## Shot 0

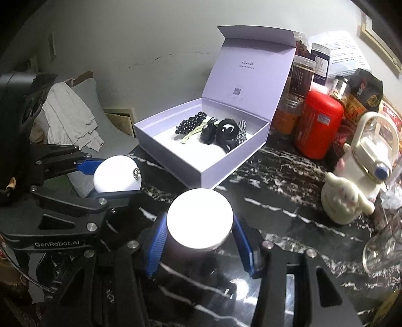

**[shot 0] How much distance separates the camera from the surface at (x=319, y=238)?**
18.0cm

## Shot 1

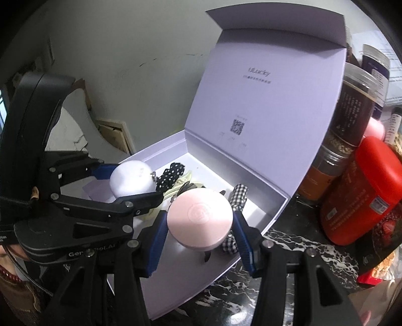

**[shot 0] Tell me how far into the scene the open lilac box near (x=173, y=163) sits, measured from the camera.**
26.4cm

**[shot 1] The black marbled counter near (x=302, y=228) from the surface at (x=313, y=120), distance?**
16.0cm

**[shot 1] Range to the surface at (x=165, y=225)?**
10.9cm

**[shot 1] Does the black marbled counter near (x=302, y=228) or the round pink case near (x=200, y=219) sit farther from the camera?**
The black marbled counter

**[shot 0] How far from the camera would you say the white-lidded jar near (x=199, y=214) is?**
11.2cm

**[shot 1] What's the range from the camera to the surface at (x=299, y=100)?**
14.1cm

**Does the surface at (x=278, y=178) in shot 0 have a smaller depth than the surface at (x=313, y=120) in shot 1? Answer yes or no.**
No

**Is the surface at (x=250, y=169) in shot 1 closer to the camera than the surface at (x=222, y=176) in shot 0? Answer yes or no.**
Yes

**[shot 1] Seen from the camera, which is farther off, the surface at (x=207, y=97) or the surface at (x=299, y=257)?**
The surface at (x=207, y=97)

